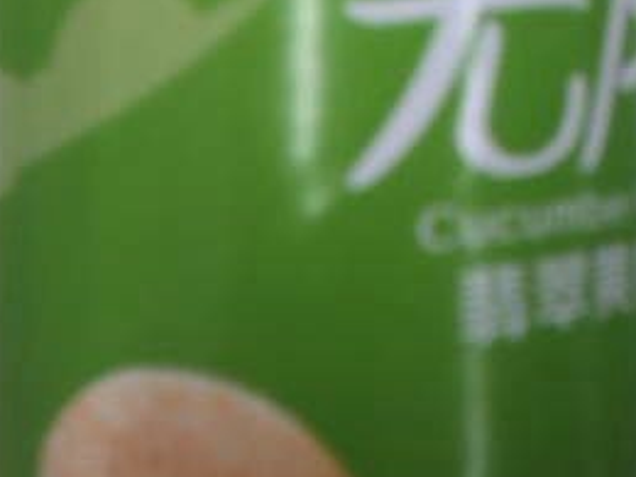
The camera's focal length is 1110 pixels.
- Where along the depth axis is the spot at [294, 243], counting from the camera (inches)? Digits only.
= 2.8
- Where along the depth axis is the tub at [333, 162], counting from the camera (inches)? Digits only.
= 2.8
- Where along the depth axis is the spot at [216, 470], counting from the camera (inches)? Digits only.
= 2.9
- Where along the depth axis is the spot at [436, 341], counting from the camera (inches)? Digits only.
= 2.9
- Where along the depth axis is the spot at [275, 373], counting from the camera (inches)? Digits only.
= 2.8
